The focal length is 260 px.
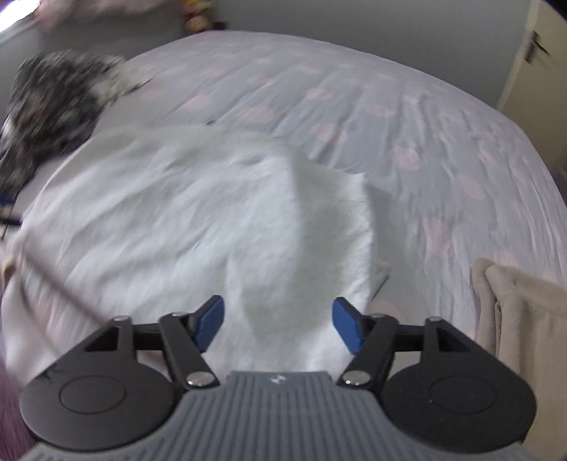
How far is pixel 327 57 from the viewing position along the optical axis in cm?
76.2

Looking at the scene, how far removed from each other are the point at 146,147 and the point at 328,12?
6.167 feet

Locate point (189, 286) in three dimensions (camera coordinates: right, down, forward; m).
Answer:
(-0.082, 0.044, 0.228)

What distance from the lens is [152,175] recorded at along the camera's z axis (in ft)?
1.022

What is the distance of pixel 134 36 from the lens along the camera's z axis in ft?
4.317

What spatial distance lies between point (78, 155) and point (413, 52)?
1.968 meters

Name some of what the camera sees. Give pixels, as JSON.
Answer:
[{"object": "beige folded cloth", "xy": [521, 312]}]

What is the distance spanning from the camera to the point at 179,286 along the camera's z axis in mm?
226

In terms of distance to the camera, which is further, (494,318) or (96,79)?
(96,79)

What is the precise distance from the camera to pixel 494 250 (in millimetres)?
292

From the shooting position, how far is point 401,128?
462 mm

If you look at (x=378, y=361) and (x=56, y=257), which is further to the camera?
(x=56, y=257)

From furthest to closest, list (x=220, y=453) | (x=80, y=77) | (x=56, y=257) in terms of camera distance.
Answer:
(x=80, y=77) > (x=56, y=257) > (x=220, y=453)

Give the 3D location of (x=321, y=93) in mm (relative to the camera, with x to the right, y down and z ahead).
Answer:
(93, -325, 532)

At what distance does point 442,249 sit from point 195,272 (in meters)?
0.290

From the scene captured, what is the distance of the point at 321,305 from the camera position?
0.232 meters

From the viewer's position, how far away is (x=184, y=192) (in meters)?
0.293

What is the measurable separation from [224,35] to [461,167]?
1.169m
